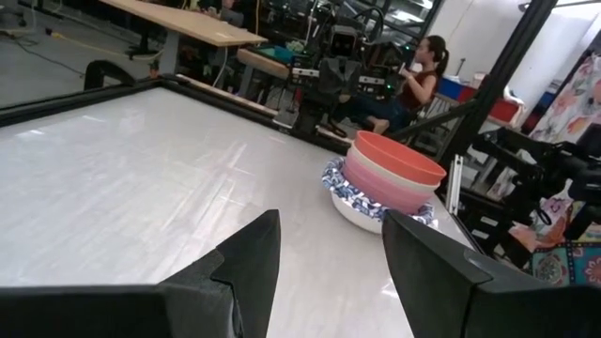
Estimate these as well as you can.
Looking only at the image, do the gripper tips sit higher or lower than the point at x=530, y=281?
Higher.
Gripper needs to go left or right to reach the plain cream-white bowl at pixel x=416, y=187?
Right.
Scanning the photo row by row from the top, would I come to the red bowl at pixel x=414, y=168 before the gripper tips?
Yes.
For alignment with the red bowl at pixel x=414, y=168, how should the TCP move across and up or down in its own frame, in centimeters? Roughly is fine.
Right: 15 cm, down: 9 cm.
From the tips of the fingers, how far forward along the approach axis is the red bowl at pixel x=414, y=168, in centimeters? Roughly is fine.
31 cm.
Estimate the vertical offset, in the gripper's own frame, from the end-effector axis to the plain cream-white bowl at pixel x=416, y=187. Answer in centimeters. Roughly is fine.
Down: 11 cm.
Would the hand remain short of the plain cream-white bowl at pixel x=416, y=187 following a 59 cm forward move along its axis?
No.
